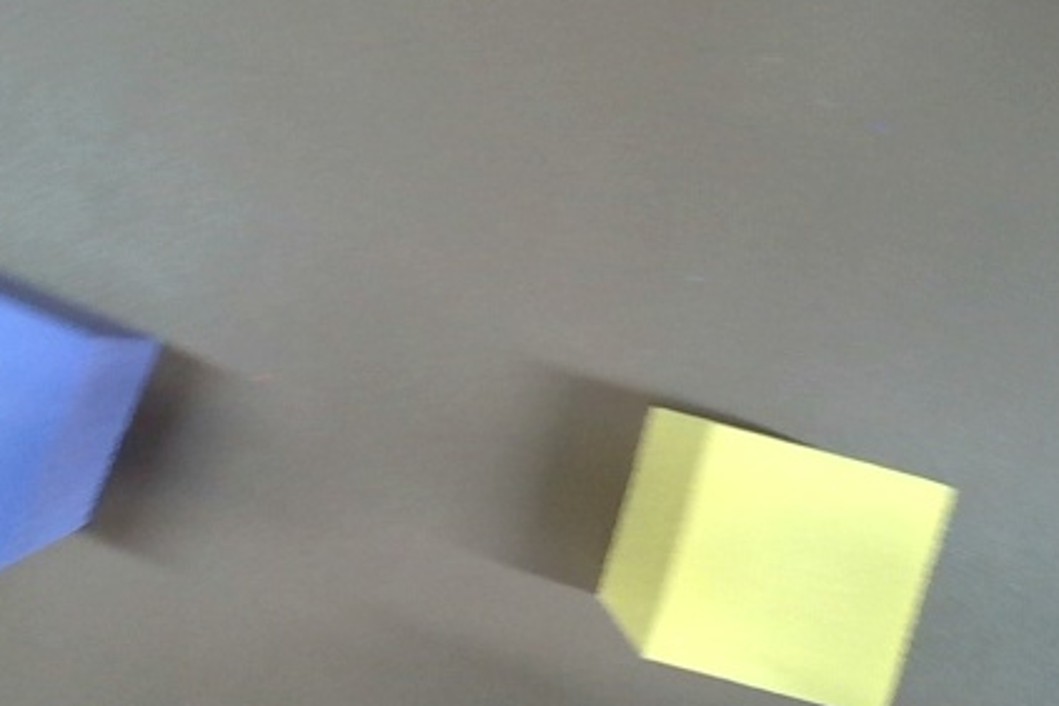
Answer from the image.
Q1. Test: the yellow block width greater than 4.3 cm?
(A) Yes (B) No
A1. A

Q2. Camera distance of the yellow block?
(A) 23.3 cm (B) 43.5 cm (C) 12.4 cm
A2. A

